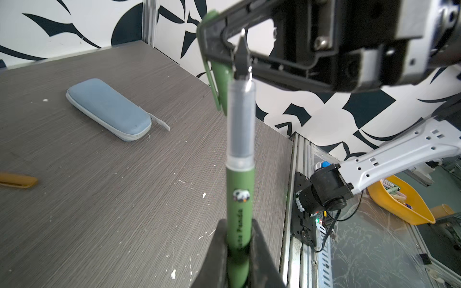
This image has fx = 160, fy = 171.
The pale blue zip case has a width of 3.1 in.
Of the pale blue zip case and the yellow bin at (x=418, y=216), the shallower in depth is the pale blue zip case.
